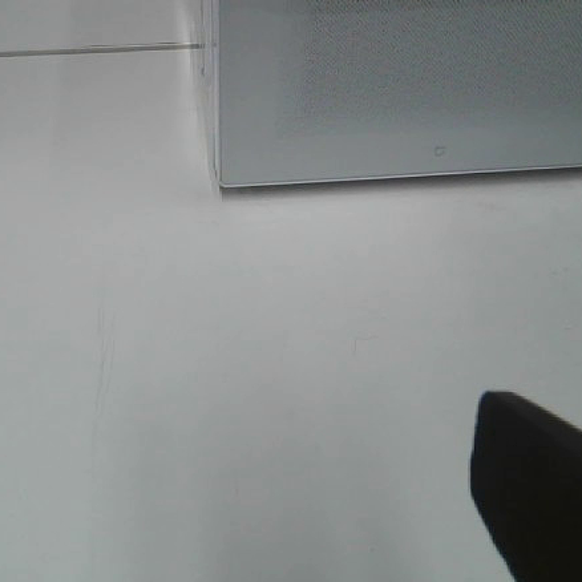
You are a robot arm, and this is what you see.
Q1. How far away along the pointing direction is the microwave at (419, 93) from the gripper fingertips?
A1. 0.377 m

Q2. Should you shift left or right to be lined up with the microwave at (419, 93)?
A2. right

